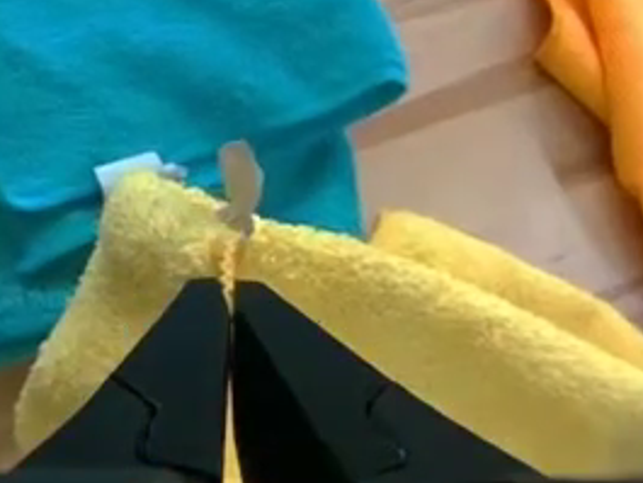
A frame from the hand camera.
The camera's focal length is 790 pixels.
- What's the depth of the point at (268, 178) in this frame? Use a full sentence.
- The distance from the camera to the point at (268, 178) is 24.2 centimeters.
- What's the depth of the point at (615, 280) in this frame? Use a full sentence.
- The distance from the camera to the point at (615, 280) is 34.2 centimeters.
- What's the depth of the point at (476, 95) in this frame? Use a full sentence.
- The distance from the camera to the point at (476, 95) is 33.2 centimeters.
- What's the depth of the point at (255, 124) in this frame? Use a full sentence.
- The distance from the camera to the point at (255, 124) is 24.0 centimeters.
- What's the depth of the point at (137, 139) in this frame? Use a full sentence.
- The distance from the camera to the point at (137, 139) is 22.3 centimeters.
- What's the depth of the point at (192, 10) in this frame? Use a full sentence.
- The distance from the camera to the point at (192, 10) is 23.8 centimeters.
